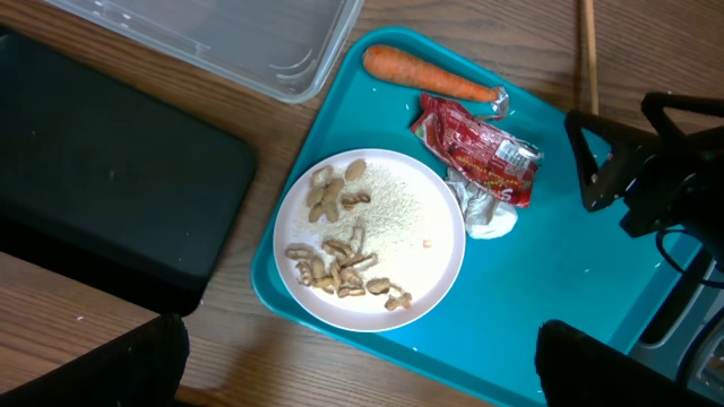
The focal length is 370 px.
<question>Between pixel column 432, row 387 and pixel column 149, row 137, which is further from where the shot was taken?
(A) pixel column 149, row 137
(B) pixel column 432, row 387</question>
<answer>B</answer>
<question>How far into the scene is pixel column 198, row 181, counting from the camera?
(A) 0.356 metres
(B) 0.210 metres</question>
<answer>A</answer>
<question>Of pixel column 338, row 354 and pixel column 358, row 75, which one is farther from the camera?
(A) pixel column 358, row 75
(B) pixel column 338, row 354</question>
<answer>B</answer>
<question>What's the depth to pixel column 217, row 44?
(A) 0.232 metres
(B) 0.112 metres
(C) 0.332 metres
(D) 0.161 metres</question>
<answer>C</answer>
